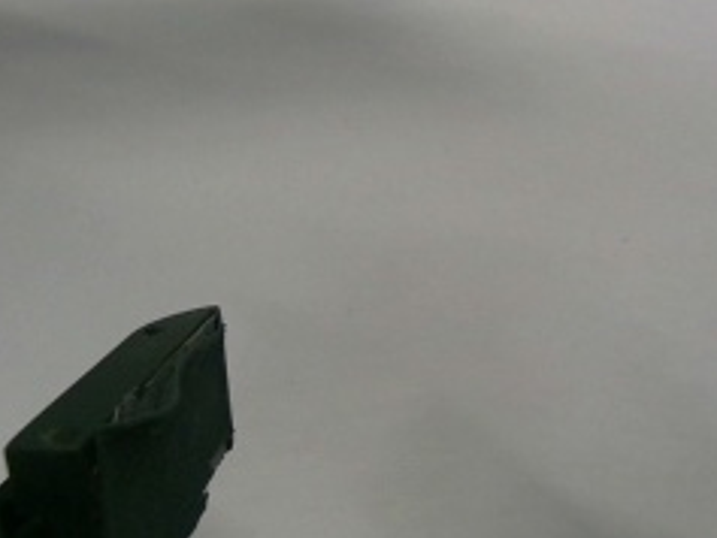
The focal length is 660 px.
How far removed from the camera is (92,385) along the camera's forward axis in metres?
0.076

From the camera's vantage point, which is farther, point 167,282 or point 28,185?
point 28,185

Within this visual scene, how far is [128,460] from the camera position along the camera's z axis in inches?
2.77

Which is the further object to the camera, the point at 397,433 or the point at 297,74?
the point at 297,74

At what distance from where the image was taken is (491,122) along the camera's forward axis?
0.649 ft

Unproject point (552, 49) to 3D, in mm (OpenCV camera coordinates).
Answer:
(66, -74, 221)

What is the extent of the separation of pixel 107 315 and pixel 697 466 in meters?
0.136

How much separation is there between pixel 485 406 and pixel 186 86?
139mm

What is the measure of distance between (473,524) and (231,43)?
0.174 metres

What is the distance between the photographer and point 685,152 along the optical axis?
0.186 metres

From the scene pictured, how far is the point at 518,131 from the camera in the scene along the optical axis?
195 mm

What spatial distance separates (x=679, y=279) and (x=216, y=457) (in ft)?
0.397

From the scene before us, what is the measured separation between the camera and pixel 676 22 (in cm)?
22.9

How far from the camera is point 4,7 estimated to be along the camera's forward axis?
0.810ft

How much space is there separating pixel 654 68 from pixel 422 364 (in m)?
0.139

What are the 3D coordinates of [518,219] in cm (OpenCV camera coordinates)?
(4.3, -1.3, 17.3)

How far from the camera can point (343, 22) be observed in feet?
0.766

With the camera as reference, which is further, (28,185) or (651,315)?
(28,185)

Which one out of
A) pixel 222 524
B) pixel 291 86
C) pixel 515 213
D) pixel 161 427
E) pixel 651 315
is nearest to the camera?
pixel 161 427

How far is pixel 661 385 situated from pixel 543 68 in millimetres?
119

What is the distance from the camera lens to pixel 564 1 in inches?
9.44

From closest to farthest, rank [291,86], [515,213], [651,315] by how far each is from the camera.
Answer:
[651,315], [515,213], [291,86]

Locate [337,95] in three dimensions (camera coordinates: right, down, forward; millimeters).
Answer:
(-6, -54, 209)
